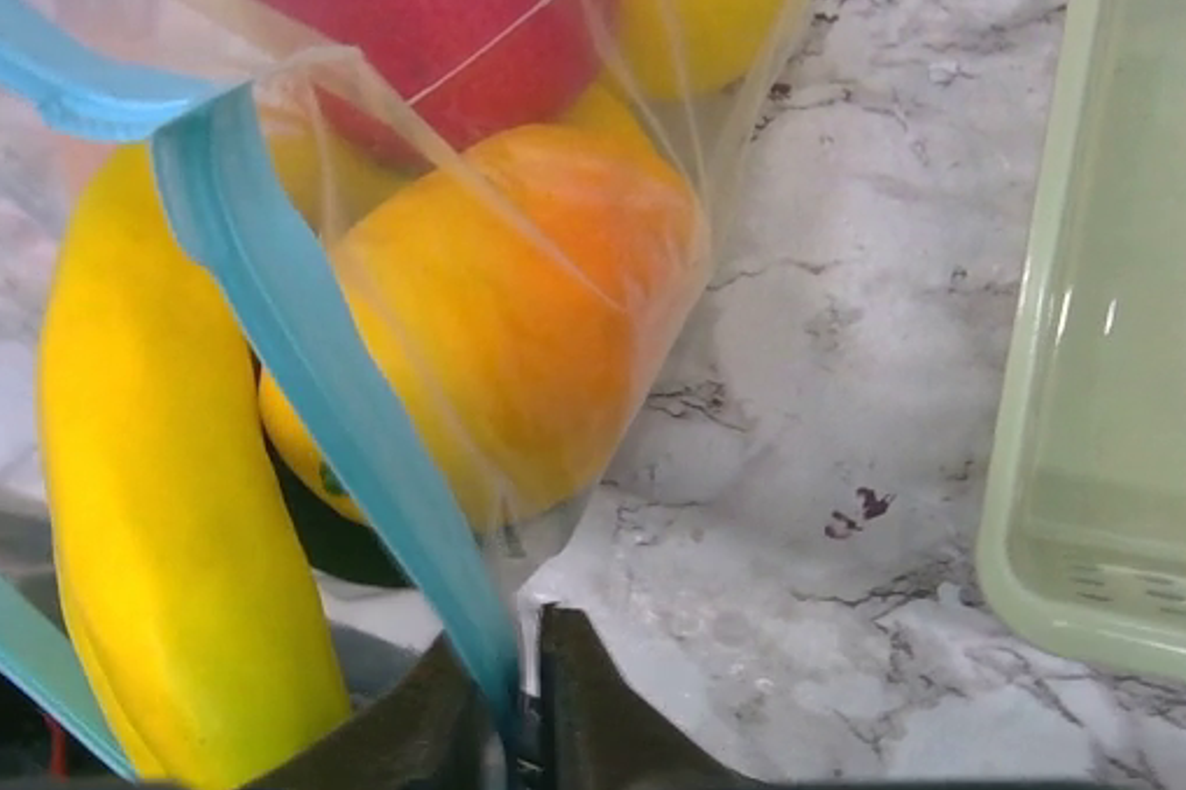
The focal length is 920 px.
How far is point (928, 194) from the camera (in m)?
0.256
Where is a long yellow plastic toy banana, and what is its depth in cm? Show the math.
Pixel: (194, 618)
Edges: (50, 507), (265, 445)
Size in pixels = √((265 - 50)² + (507 - 445)²) = 224 px
True size ≈ 2.9 cm
Distance from the camera = focal length · true size / size in pixels = 920 · 2.9 / 224 = 11.9 cm
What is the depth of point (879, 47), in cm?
25.9
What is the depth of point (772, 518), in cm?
28.0
